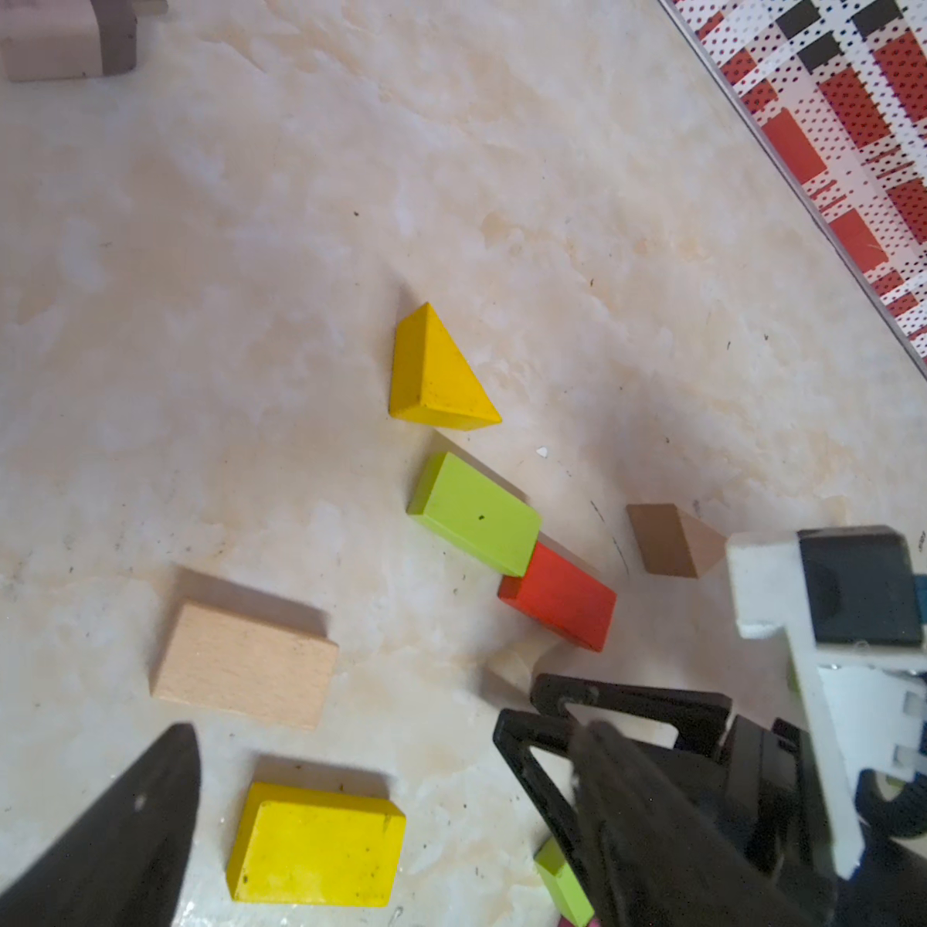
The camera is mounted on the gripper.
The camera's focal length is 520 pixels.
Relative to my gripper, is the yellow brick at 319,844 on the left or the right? Left, as far as I can tell.
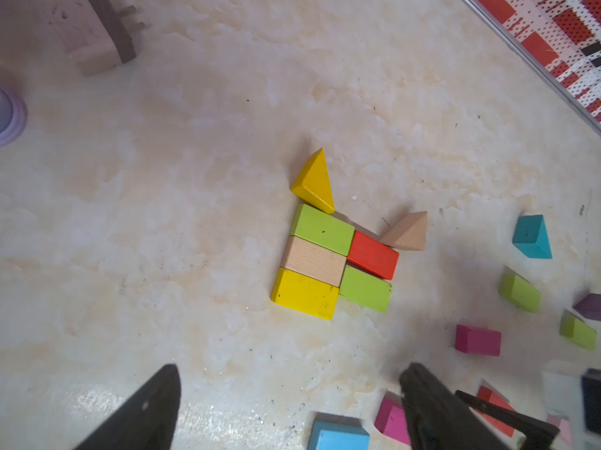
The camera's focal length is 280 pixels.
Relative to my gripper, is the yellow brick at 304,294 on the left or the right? Right, as far as I can tell.
